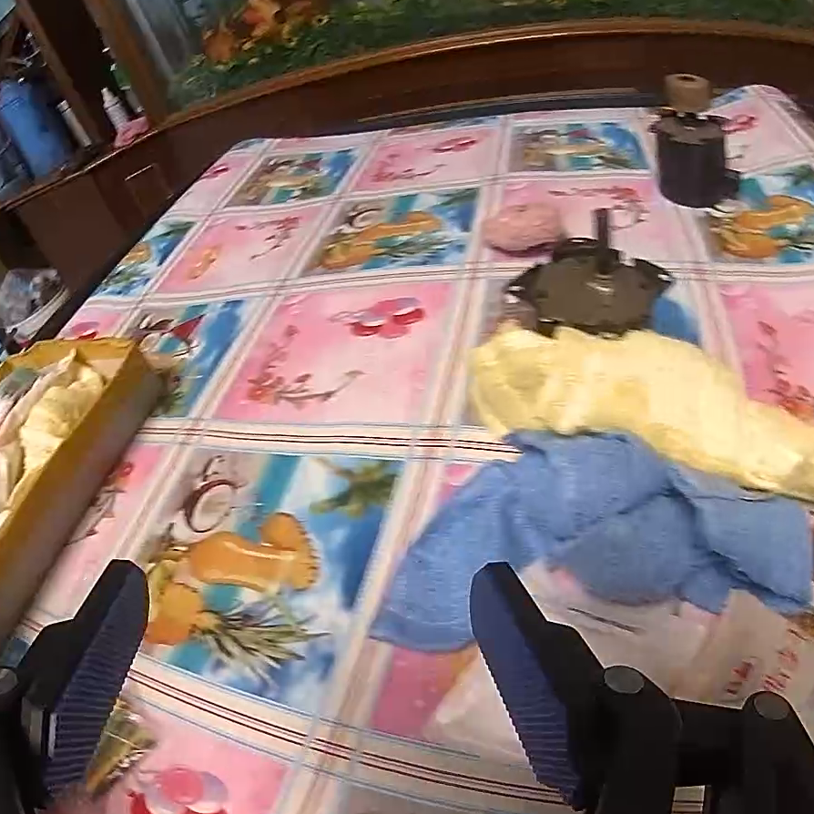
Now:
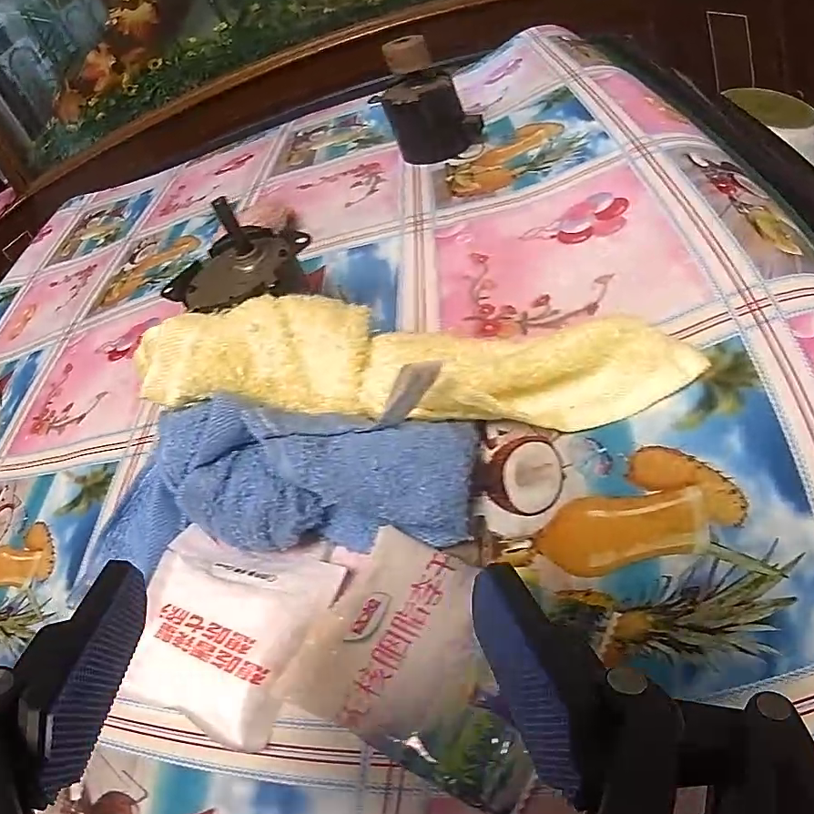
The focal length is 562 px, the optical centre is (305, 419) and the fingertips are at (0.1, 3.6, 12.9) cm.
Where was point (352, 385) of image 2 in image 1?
[732, 449]
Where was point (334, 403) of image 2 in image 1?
[714, 463]
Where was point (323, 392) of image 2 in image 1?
[706, 450]
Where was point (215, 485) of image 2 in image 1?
[629, 534]
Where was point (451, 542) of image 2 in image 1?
[794, 612]
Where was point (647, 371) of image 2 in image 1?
out of view
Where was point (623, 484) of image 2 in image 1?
out of view
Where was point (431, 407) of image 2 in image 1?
[784, 483]
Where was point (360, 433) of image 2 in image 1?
[751, 502]
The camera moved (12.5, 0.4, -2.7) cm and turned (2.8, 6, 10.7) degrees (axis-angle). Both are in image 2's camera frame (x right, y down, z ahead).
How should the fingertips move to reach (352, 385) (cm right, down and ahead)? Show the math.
Match in image 1: (732, 449)
Lens distortion: too large to triangulate
Estimated depth ~ 20.7 cm
Right of the camera = (x - centre x) * depth / focal length = (352 - 305) * 20.7 / 562 = 1.7 cm
Down from the camera = (y - centre y) * depth / focal length = (385 - 419) * 20.7 / 562 = -1.3 cm
Offset = (right, down, depth) - fingertips = (1.7, -1.3, 20.7) - (0.1, 3.6, 12.9) = (1.6, -4.9, 7.8) cm
Is that point where the fingertips would close? no
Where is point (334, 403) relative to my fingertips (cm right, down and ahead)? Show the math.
Match in image 1: (714, 463)
Lens distortion: too large to triangulate
Estimated depth ~ 20.8 cm
Right of the camera = (x - centre x) * depth / focal length = (334 - 305) * 20.8 / 562 = 1.1 cm
Down from the camera = (y - centre y) * depth / focal length = (403 - 419) * 20.8 / 562 = -0.6 cm
Offset = (right, down, depth) - fingertips = (1.1, -0.6, 20.8) - (0.1, 3.6, 12.9) = (1.0, -4.2, 7.9) cm
Is that point where the fingertips would close? no
